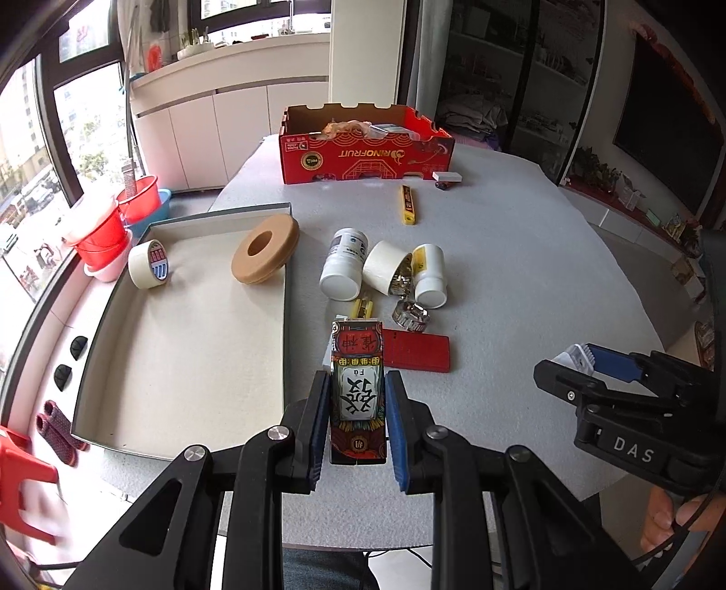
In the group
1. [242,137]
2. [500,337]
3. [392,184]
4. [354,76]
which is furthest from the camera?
[242,137]

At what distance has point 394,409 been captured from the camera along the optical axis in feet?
0.30

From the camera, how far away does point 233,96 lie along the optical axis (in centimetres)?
91.2

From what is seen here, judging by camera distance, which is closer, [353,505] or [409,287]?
[353,505]

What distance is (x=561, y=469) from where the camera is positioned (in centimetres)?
16.9

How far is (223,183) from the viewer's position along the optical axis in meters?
1.31

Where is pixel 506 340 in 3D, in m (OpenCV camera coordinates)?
(0.152, 0.031, 0.254)

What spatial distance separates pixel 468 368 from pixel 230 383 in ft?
0.68

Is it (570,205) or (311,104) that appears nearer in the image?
(570,205)

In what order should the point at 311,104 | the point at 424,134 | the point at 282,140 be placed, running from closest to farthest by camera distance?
the point at 282,140 → the point at 424,134 → the point at 311,104

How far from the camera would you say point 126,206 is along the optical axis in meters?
0.99

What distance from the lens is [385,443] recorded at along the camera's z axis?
4.19 inches

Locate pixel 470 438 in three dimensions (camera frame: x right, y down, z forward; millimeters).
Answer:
(92, 104, 195)

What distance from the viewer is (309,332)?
250 millimetres

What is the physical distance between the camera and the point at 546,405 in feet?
0.69

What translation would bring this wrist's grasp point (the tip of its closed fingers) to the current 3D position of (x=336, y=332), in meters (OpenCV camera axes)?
(-0.009, -0.025, -0.003)

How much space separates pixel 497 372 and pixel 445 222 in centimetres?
22.8

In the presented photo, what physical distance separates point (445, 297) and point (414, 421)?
0.19 meters

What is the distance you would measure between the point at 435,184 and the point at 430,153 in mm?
55

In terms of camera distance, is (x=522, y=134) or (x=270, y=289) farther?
(x=522, y=134)

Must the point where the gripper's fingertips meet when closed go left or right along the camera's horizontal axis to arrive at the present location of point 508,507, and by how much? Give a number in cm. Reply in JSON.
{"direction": "right", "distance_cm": 4.0}

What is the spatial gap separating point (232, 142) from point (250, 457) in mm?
1488

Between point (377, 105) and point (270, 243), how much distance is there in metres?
0.97

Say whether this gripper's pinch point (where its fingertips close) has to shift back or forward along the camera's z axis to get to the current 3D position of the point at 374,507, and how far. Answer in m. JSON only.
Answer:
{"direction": "forward", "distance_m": 0.031}

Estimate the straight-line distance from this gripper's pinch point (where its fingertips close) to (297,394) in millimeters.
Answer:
101

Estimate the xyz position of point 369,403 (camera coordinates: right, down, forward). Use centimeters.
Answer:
(0.5, 3.9, 11.3)

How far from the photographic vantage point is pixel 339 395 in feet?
0.37
